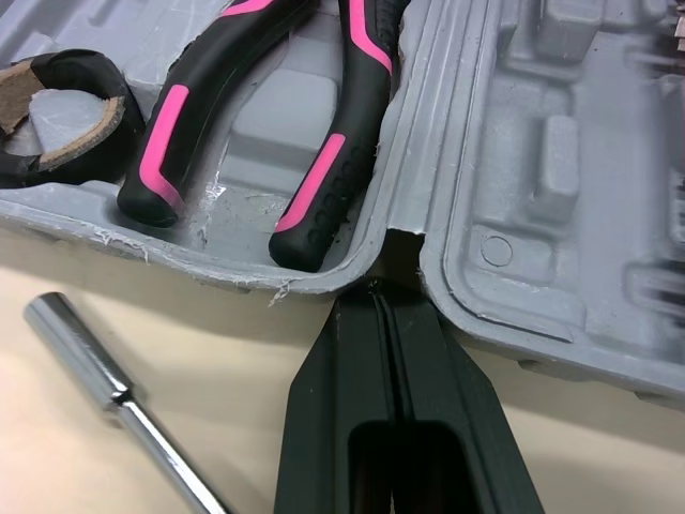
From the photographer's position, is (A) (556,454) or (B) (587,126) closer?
(A) (556,454)

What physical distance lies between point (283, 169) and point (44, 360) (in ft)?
0.234

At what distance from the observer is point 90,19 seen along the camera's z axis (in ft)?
0.418

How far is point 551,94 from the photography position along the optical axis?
0.117 metres

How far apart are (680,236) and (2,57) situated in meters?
0.174

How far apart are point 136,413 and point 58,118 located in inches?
3.07

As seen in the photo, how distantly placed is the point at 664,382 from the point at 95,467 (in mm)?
110

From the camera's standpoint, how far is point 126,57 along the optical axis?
0.394 feet

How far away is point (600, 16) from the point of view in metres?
0.113

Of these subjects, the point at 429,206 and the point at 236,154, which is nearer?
the point at 429,206

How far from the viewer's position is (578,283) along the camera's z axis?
0.313ft

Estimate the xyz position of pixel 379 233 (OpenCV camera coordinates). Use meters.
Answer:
(0.007, -0.005, 0.085)

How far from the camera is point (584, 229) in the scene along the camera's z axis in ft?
0.327

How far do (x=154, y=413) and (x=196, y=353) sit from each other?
0.59 inches

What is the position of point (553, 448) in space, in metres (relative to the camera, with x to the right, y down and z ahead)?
(0.044, 0.040, 0.086)

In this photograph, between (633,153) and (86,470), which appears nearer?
(86,470)

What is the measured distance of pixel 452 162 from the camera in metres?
0.095

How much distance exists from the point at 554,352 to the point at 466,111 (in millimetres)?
59

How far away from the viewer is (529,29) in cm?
11.9

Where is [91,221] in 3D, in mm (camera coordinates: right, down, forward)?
(-55, -8, 90)

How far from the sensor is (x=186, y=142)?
97 millimetres
